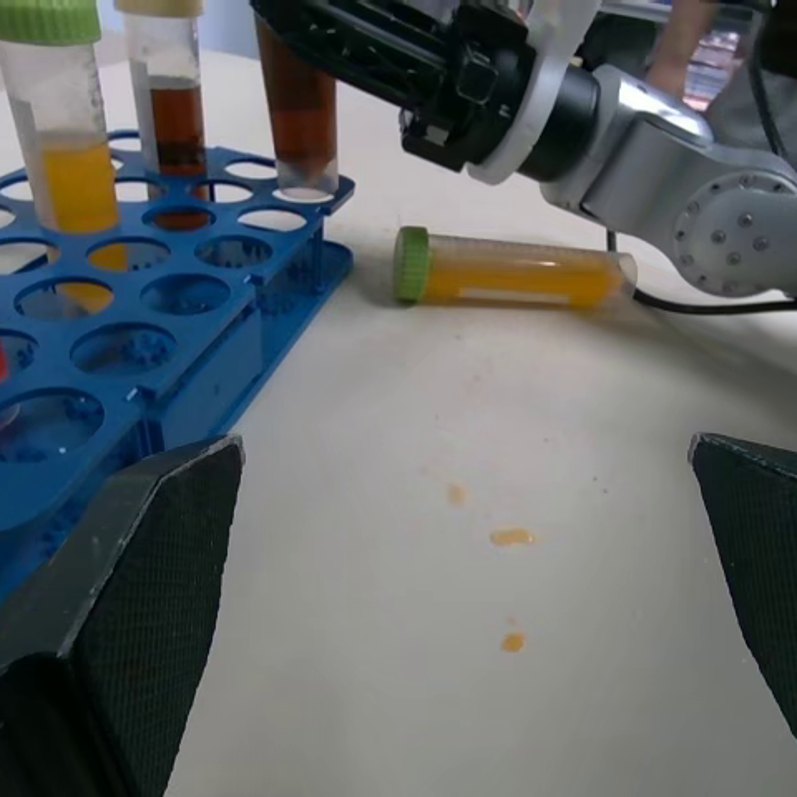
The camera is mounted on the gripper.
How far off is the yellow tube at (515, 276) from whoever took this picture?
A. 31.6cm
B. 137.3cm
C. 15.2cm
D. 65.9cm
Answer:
A
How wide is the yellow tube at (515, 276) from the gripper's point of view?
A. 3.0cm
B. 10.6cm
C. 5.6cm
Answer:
A
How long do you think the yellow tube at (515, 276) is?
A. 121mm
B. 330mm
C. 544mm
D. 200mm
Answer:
A
